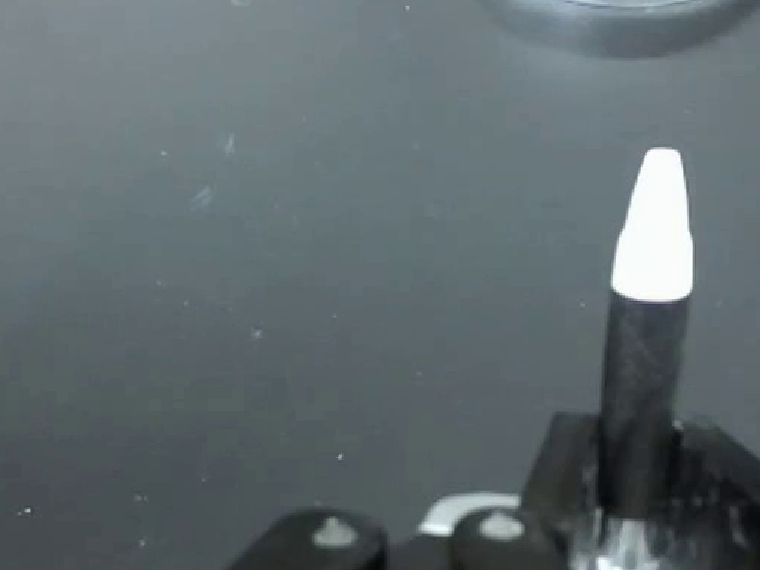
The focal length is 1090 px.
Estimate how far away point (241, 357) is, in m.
0.367
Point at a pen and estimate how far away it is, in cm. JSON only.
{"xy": [643, 359], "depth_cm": 15.1}
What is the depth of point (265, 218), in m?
0.402
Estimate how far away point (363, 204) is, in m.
0.404
